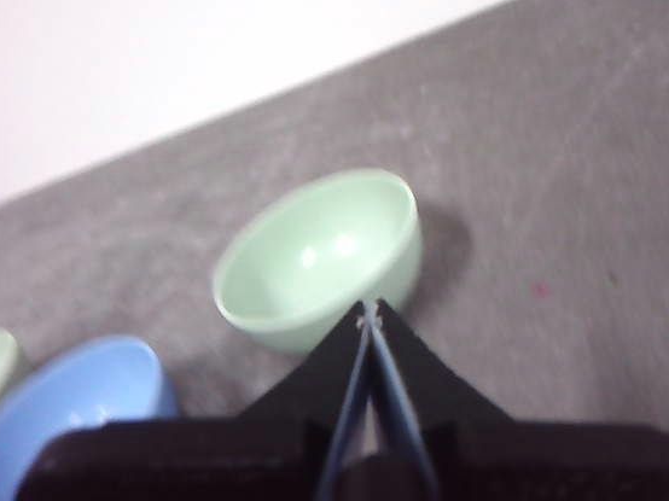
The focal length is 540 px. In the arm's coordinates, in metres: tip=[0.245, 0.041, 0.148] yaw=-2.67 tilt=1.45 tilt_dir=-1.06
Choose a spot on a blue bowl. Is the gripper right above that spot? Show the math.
Blue bowl: at (110, 379)
Where the gripper would land: below the image
Gap right in the image: about -0.216 m
Gap up in the image: about 0.149 m
Image right, in the arm's axes = (cos(yaw), sin(yaw)) = (cos(-2.67), sin(-2.67)) = (-0.891, -0.454)
Image up, in the arm's axes = (-sin(yaw), cos(yaw)) = (0.454, -0.891)
Move = gap right * image right + gap up * image up = -0.216 * (-0.891, -0.454) + 0.149 * (0.454, -0.891) = (0.260, -0.035) m
Goal = tip + move = (0.245, 0.041) + (0.260, -0.035) = (0.505, 0.006) m
Distance to move = sqrt(0.260^2 + (-0.035)^2) = 0.262 m
Lined up (within 0.02 m)? 0.262 >= 0.02, so no
